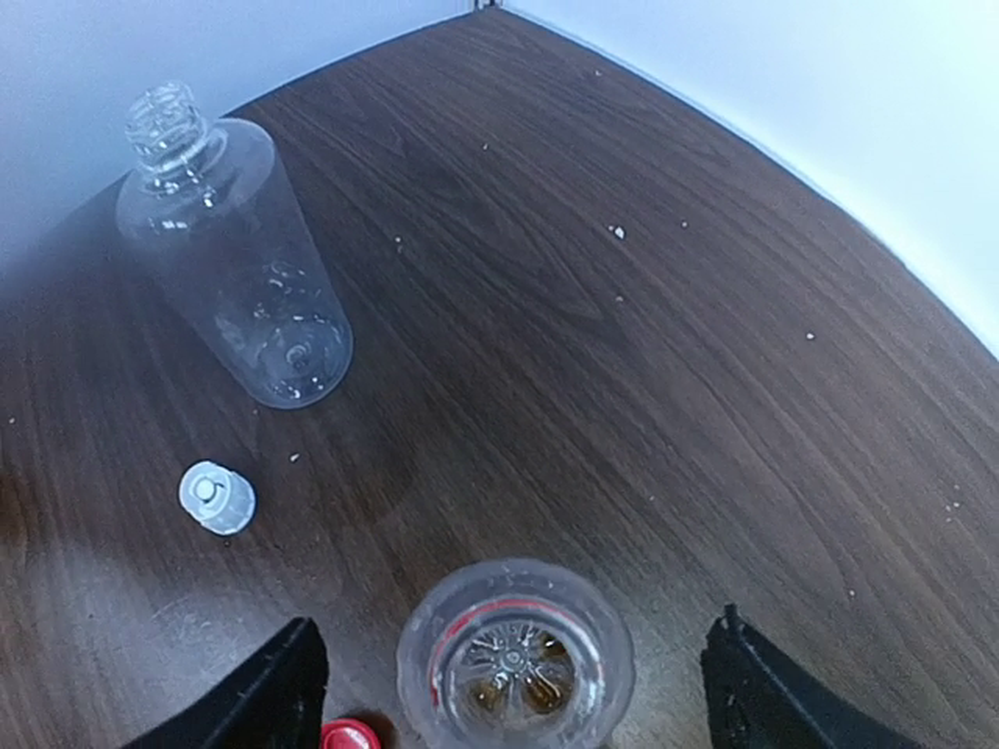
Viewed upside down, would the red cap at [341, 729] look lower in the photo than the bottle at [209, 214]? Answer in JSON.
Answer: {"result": "no"}
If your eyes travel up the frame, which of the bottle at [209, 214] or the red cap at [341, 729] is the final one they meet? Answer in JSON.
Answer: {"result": "the bottle"}
